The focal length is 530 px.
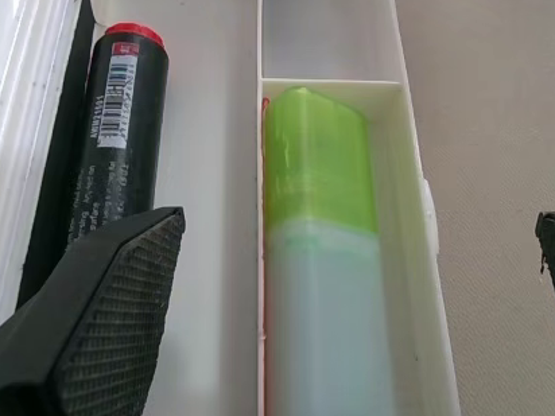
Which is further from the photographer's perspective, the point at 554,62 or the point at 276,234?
the point at 554,62

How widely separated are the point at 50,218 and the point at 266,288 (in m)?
0.051

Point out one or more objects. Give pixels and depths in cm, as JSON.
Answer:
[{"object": "red marker", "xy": [119, 135], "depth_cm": 12.8}]

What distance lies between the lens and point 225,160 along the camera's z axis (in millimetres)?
143

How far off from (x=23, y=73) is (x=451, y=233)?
0.116 meters

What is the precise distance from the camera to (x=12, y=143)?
0.431ft

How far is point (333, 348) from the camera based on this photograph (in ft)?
0.377

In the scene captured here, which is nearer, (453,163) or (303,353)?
(303,353)

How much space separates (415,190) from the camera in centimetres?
12.8

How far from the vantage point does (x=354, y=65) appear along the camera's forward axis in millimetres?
155

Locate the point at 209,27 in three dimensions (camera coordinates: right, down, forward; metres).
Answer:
(-0.020, -0.054, 0.160)

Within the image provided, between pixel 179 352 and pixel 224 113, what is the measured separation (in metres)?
0.064

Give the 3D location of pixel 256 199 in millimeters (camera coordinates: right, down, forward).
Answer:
(-5, -2, 140)

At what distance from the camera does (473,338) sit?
0.123 m

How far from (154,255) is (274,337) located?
1.49 inches

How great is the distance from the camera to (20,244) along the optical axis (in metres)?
0.124

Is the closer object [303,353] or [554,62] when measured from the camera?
[303,353]

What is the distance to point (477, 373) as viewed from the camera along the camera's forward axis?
0.120 m
